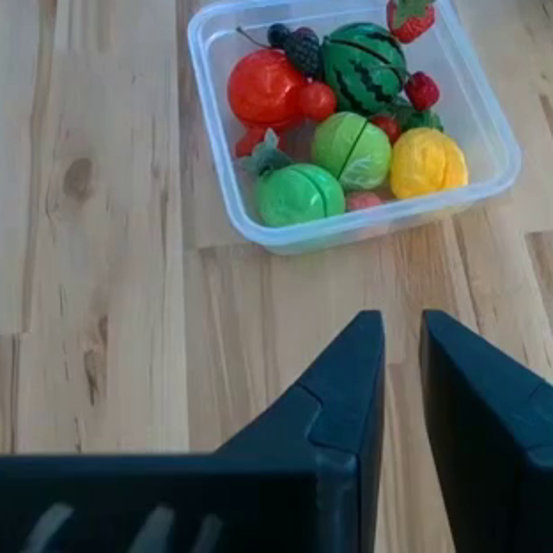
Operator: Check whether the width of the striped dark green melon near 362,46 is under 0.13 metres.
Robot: Yes.
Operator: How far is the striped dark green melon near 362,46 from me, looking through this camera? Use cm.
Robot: Approximately 37.9 centimetres.
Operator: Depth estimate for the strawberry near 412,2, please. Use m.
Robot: Approximately 0.387 metres.
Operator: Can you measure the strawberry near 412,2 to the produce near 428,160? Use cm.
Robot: Approximately 11.0 centimetres.
